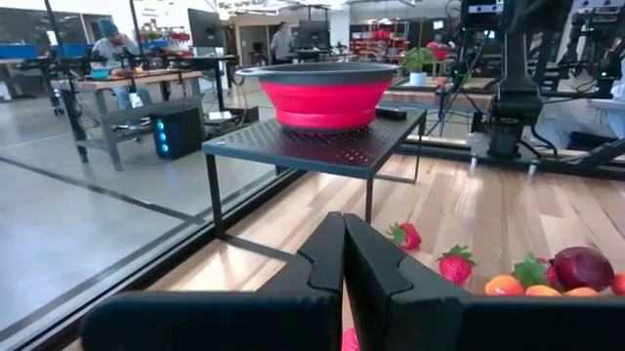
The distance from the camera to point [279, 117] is 44.7 centimetres.
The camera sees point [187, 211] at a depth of 228.4 centimetres.
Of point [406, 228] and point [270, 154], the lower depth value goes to point [270, 154].
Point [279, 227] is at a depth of 47.7 centimetres.
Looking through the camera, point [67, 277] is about 163.4 centimetres away.
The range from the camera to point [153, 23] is 389.8 centimetres.
